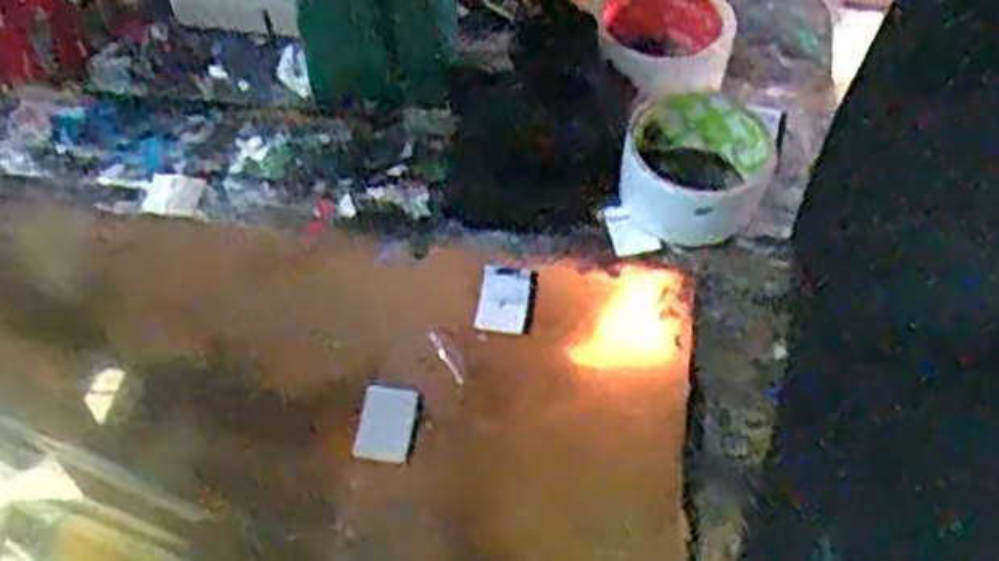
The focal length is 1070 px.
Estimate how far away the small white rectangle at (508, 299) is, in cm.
60.5
